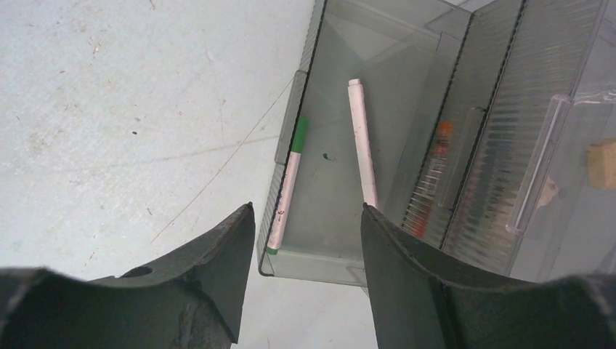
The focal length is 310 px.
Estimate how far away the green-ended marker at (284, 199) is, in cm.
27.4
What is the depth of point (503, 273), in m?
0.153
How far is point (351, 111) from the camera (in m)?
0.279
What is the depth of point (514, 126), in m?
0.170
